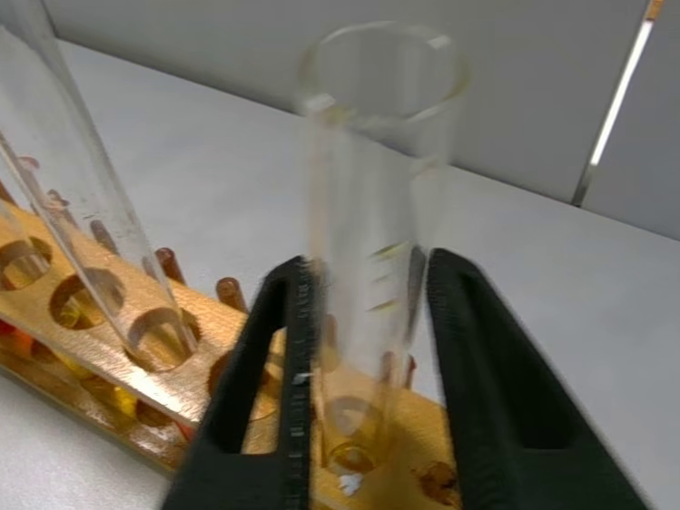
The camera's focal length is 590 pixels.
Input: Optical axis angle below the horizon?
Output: 49°
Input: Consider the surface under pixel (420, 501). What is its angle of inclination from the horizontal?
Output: 3°
